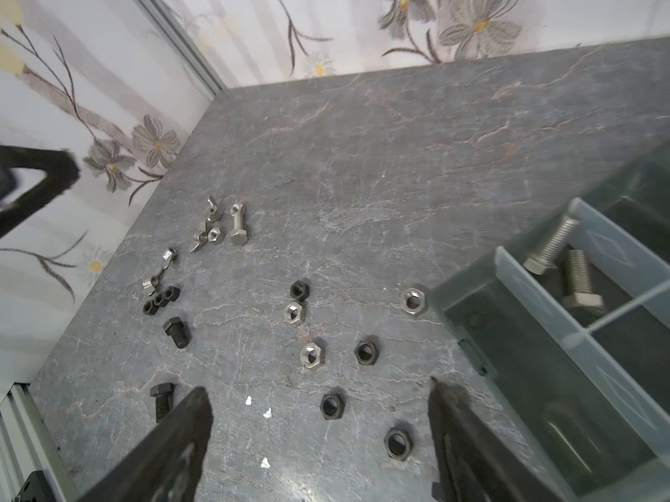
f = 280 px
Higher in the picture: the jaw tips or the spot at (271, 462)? The jaw tips.
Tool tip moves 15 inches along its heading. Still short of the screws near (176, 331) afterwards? No.
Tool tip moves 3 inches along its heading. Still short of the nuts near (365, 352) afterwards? Yes.
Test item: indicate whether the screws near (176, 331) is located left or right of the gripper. Left.
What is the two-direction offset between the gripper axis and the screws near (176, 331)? Left 195 millimetres / down 197 millimetres.
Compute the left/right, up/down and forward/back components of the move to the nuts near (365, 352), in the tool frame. Right 51 millimetres / down 138 millimetres / forward 149 millimetres.
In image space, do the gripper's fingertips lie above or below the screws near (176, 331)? Below.
